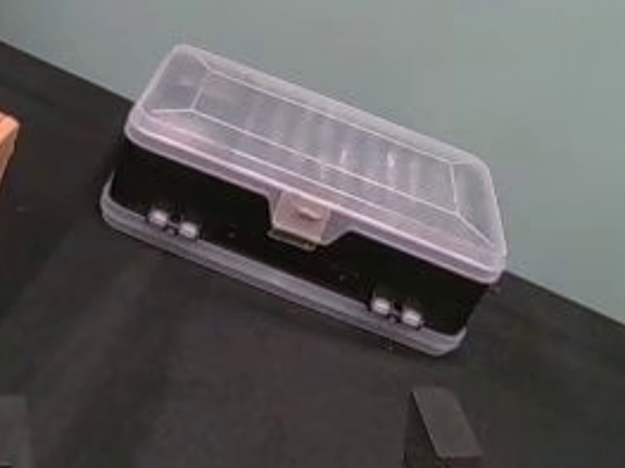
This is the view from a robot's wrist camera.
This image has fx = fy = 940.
Would you say the surface at 238,210 sits under 20 cm away from the camera?
A) No B) Yes
=> A)
Pick the nearer of the surface at 272,357 and the surface at 623,172.
A) the surface at 623,172 B) the surface at 272,357
=> B)
Estimate how far from the lens the surface at 367,286 is.
A) 64.8 cm B) 37.8 cm
=> B)
How far away does the surface at 531,409 sit from the point where this was shot?
A) 39.8 cm B) 140.3 cm C) 74.7 cm
=> A)
How far back from the lens is the surface at 324,376?
A) 53.5 cm B) 35.7 cm
=> B)
how far between the surface at 621,452 and the surface at 531,409
A) 3.8 cm B) 1.2 cm C) 2.1 cm D) 0.7 cm
=> A)
If you measured straight from the surface at 623,172 to the surface at 367,286 with a ruler, what would you get?
A) 39.9 cm B) 19.7 cm
=> A)
